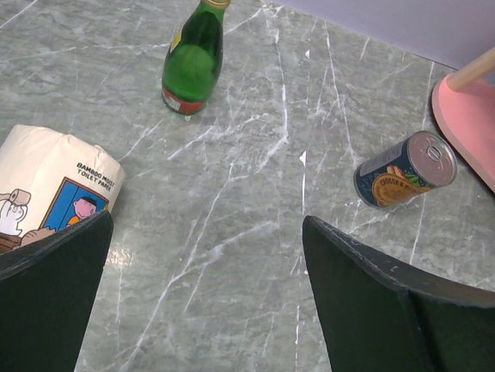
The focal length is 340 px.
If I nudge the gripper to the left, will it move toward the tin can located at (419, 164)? nope
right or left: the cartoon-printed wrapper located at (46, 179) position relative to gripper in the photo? left
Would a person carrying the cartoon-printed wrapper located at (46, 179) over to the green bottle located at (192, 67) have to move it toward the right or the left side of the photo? right
